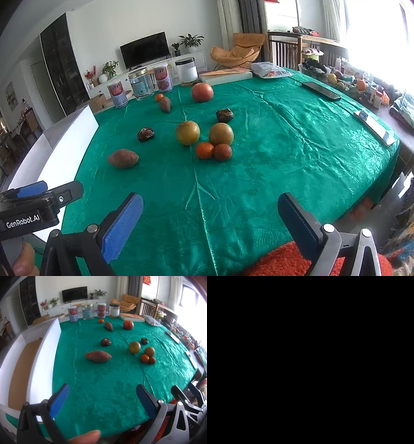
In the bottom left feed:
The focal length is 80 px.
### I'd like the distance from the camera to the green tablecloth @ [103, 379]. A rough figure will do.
Close to 24 centimeters.

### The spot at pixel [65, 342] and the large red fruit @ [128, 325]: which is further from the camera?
It would be the large red fruit @ [128, 325].

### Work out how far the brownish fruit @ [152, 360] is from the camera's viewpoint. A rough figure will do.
About 27 centimeters.

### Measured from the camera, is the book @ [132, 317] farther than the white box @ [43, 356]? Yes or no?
Yes

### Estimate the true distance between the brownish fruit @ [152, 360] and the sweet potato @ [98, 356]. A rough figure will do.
~21 centimeters

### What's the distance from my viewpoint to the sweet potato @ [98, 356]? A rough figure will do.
I'd say 26 centimeters.

